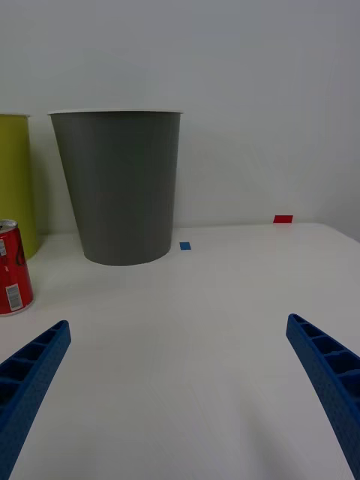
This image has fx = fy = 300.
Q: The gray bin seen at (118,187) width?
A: 167 millimeters.
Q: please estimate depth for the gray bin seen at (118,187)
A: 416 millimeters.
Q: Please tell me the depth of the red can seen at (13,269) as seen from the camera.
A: 332 millimeters.
